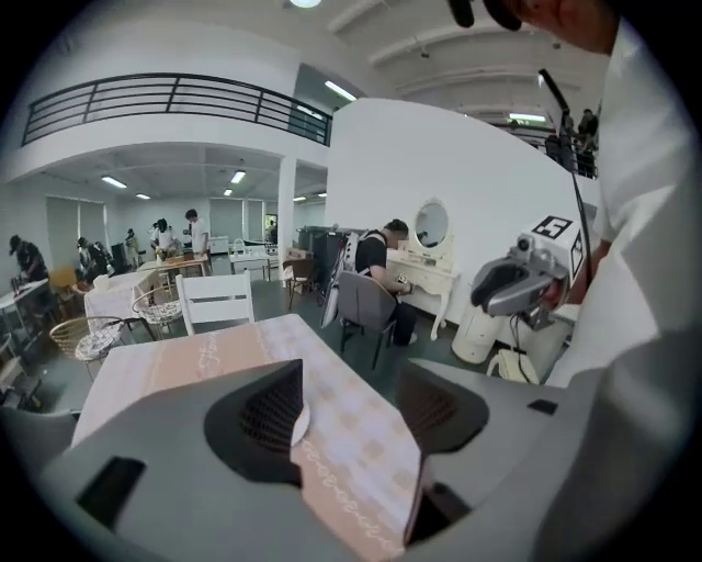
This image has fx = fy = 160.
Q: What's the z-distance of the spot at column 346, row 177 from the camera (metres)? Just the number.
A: 2.880
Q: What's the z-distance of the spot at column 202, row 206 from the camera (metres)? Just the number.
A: 4.249
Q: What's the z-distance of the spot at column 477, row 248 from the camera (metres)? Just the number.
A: 1.656
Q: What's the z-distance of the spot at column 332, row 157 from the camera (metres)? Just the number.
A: 3.034
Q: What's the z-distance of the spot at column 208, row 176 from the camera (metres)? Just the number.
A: 3.129
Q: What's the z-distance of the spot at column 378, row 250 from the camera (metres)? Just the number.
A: 1.082
